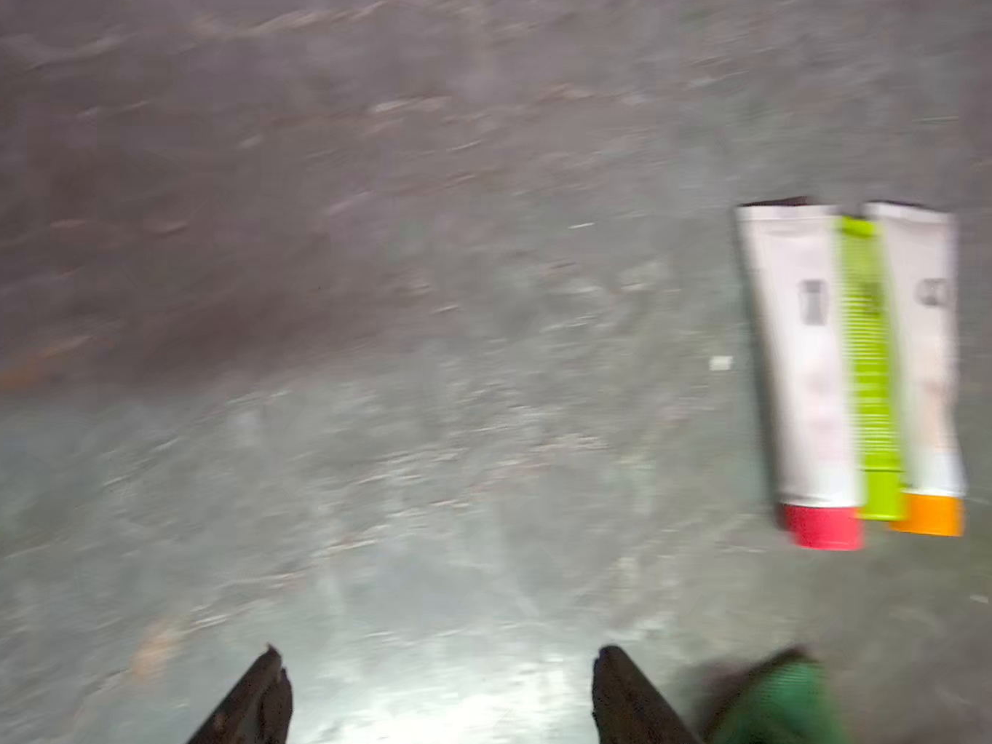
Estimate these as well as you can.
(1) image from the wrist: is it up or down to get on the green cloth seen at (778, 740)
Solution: down
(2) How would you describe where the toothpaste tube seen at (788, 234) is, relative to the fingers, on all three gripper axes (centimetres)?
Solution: right 17.8 cm, up 4.4 cm, forward 19.7 cm
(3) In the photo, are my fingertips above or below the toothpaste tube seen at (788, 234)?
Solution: below
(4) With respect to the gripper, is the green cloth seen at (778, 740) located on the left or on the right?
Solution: right
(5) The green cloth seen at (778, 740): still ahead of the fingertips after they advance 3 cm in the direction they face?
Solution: yes
